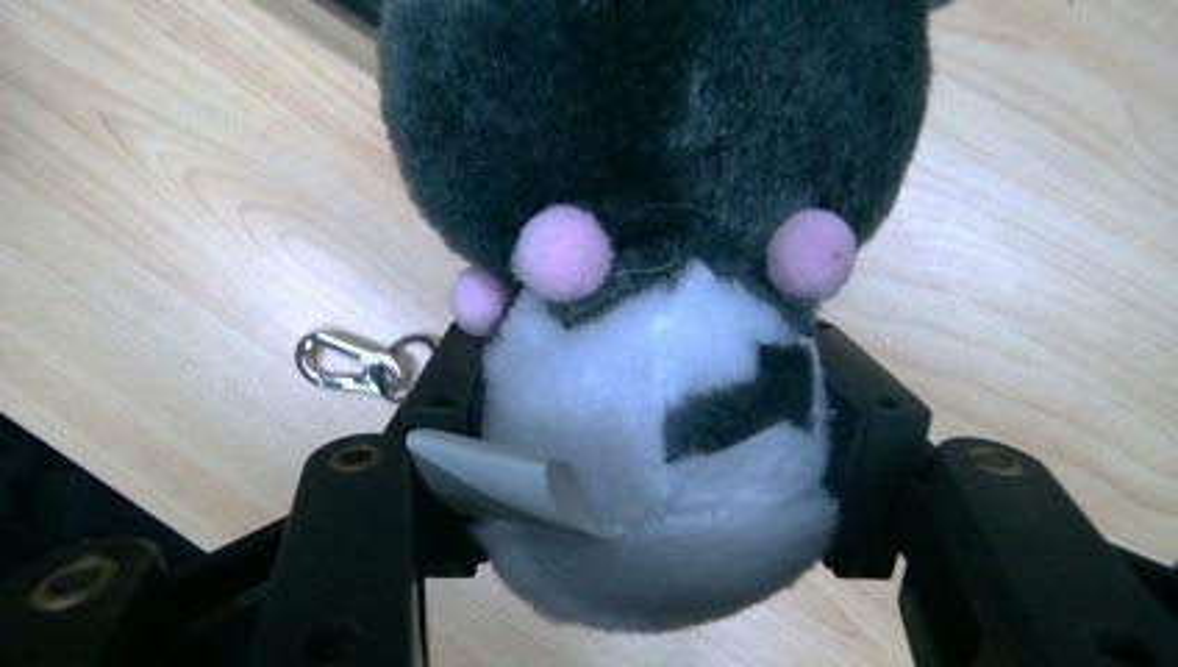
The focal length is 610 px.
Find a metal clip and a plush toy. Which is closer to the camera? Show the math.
Metal clip: at (382, 379), depth: about 25.5 cm
Plush toy: at (651, 145), depth: about 6.6 cm
Comparison: 6.6 < 25.5
Closer to the camera: plush toy
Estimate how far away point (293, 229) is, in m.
0.259
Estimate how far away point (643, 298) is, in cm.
6.9
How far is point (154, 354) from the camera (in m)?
0.265
